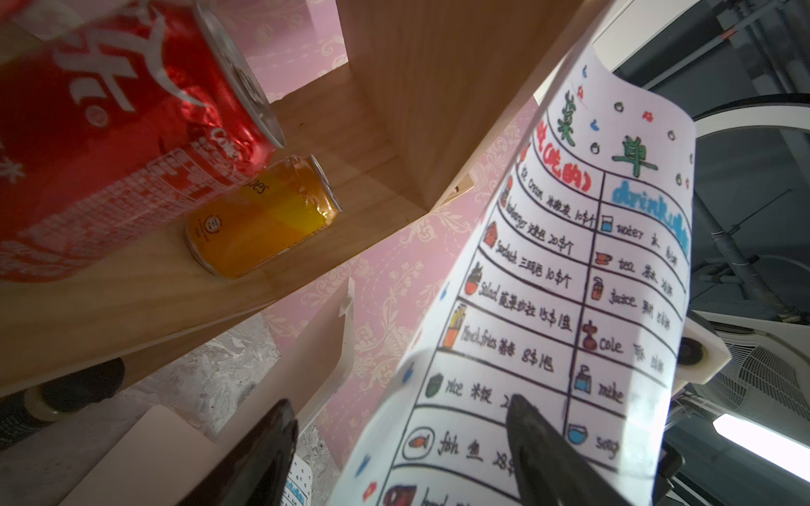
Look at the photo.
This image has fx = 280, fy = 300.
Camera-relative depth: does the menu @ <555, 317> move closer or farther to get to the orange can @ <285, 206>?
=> Farther.
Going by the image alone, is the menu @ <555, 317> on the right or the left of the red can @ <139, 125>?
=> Right.
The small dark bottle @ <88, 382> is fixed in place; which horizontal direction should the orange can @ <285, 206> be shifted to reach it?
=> Left.
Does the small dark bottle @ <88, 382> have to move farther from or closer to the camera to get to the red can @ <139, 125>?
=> Closer.
